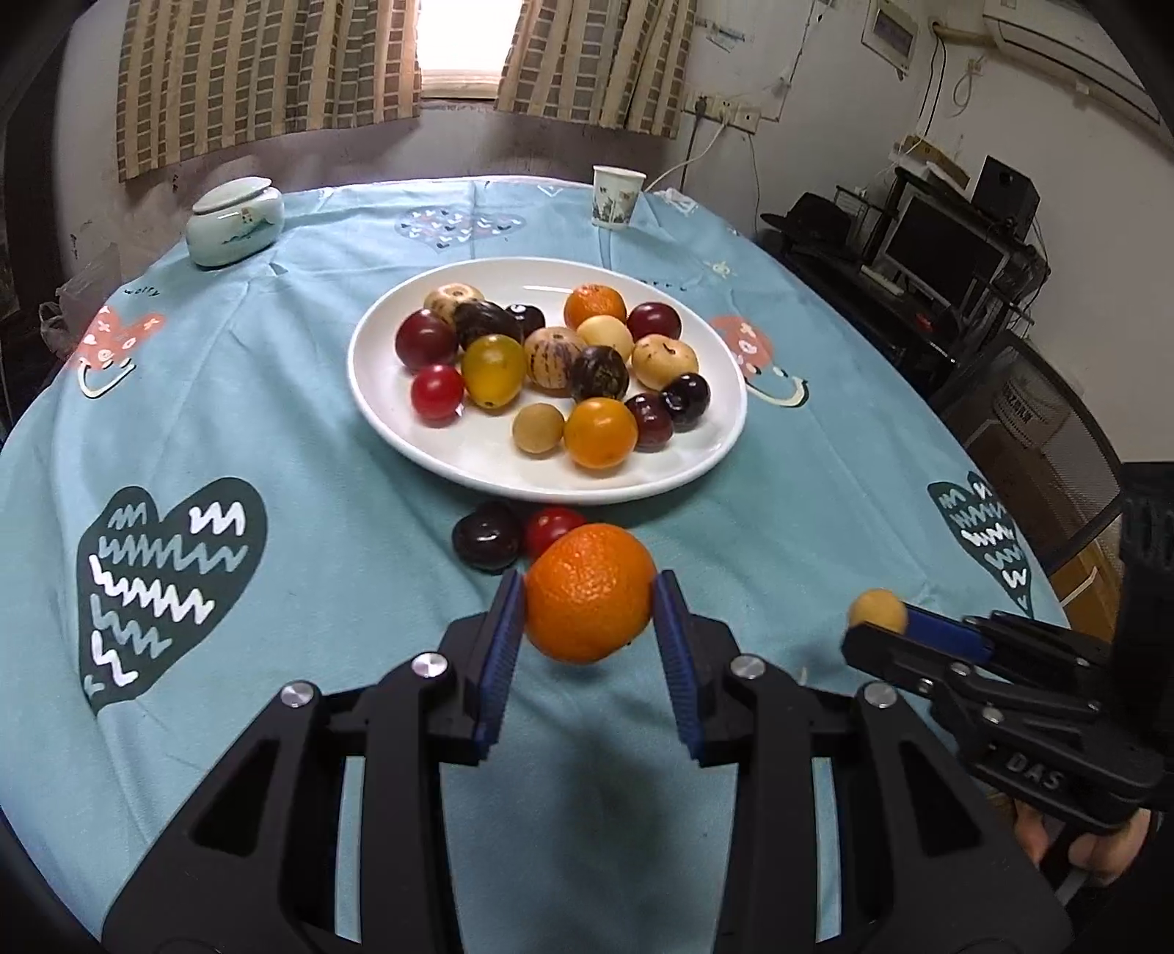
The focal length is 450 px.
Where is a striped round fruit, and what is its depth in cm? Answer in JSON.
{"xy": [555, 358], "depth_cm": 25.8}
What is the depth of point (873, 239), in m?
1.229
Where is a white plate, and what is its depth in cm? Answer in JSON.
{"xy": [456, 448], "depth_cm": 23.7}
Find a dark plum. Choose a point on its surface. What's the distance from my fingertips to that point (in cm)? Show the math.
Where the fingertips would meet: pixel (585, 583), depth ≈ 13.1 cm
Dark plum: pixel (486, 538), depth ≈ 19.1 cm
Ahead = object depth - fingertip depth = 19.1 - 13.1 = 6.0 cm
Right of the fingertips ≈ -4.3 cm
Down from the fingertips ≈ -0.3 cm
Total distance = √(ahead² + right² + down²) = √(6.0² + (-4.3)² + (-0.3)²) = 7.4 cm
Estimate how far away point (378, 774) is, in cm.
5.1
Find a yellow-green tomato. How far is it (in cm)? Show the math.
Pixel: (494, 371)
Edge pixels: (494, 335), (494, 412)
Size in pixels = 412 - 335 = 77 px
Physical size ≈ 4.4 cm
Distance = focal length · physical size / size in pixels = 450 · 4.4 / 77 = 25.7 cm
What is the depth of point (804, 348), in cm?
40.3
